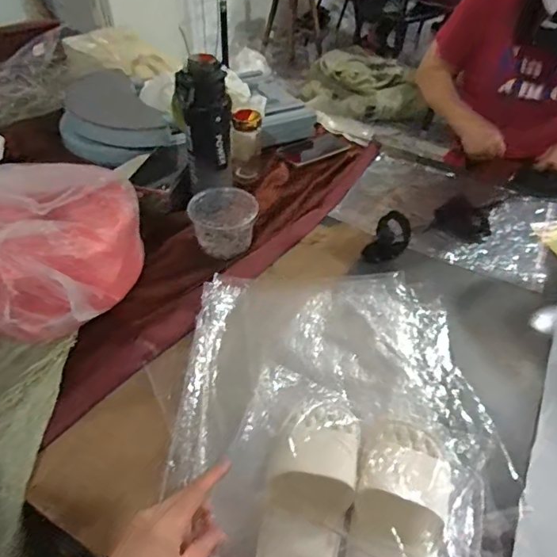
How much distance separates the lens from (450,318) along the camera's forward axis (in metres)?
0.714

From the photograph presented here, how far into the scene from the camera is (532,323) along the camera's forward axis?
706mm

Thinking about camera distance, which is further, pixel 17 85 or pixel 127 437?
pixel 17 85

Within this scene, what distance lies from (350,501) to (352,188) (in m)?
0.608

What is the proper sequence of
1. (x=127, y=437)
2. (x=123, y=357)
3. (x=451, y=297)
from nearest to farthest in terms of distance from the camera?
(x=127, y=437) → (x=123, y=357) → (x=451, y=297)

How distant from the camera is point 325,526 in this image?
471 mm

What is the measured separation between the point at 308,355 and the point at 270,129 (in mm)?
584

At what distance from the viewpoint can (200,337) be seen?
641mm

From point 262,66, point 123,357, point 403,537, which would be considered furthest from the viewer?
point 262,66

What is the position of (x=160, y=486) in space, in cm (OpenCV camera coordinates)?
(-13.2, 23.3, 50.6)

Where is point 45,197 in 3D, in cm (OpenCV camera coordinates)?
(-31.0, -10.5, 63.8)

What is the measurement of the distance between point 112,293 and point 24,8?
77.23 inches

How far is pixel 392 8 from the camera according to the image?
2.508 metres

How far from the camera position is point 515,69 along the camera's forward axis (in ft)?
3.259

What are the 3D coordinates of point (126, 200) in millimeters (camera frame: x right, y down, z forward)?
(-215, -109, 678)

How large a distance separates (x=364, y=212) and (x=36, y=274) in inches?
22.28

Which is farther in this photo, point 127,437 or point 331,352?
point 331,352

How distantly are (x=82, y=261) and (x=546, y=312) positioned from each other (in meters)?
0.680

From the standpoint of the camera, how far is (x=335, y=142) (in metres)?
1.070

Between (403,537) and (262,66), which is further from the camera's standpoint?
(262,66)

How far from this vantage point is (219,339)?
640 mm

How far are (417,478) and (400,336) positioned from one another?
221 mm

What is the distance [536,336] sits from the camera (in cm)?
69.1
